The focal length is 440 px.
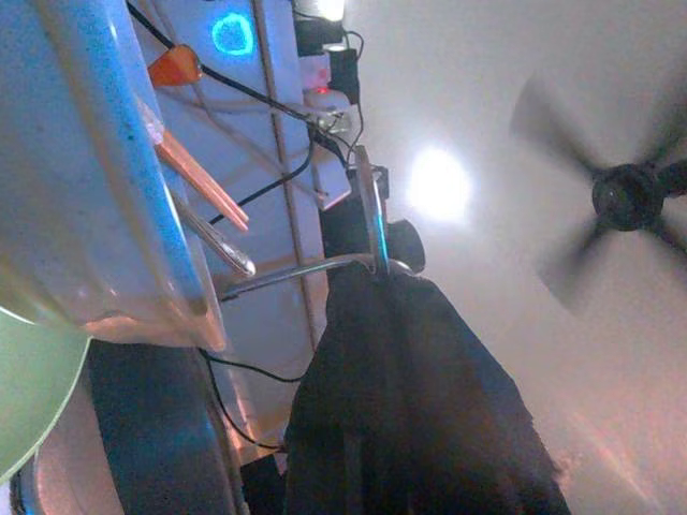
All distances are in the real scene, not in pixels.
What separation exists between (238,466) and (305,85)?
55.1cm

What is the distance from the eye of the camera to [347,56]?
540mm

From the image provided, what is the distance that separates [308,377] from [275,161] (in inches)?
19.98

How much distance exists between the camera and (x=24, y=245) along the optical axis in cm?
9.6

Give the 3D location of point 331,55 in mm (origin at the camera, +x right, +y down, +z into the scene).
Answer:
(-21, -246, 530)

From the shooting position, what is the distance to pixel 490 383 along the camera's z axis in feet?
0.216

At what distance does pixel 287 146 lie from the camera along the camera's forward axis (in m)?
0.544

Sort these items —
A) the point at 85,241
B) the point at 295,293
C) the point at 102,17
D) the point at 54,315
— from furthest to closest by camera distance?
the point at 295,293, the point at 54,315, the point at 85,241, the point at 102,17

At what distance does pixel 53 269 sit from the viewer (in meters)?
0.105

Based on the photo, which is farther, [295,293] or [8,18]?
[295,293]

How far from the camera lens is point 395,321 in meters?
0.077

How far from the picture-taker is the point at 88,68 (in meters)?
0.062

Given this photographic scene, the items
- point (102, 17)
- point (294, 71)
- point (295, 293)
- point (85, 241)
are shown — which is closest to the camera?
point (102, 17)

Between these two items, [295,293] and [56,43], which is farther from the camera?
[295,293]

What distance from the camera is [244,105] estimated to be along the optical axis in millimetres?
500

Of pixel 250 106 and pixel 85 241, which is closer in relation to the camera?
pixel 85 241

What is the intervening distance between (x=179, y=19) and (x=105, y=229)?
433 millimetres

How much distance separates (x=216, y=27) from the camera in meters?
0.449

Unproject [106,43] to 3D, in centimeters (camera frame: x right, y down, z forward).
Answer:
(-3.2, -2.8, 5.7)

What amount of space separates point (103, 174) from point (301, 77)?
0.477 m

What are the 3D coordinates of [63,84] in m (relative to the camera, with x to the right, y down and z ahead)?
(-0.043, -0.026, 0.066)

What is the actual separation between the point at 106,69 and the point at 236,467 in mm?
687

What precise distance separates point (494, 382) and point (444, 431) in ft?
0.039
